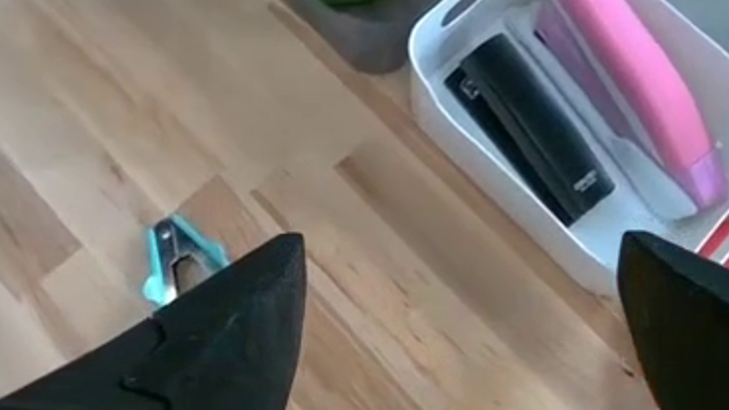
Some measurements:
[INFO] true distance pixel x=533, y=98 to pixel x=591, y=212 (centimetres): 8.1
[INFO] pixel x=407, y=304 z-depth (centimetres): 37.9
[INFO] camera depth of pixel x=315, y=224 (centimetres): 38.8
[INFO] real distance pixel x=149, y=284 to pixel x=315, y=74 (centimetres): 16.1
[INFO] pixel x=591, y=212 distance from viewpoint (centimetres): 38.6
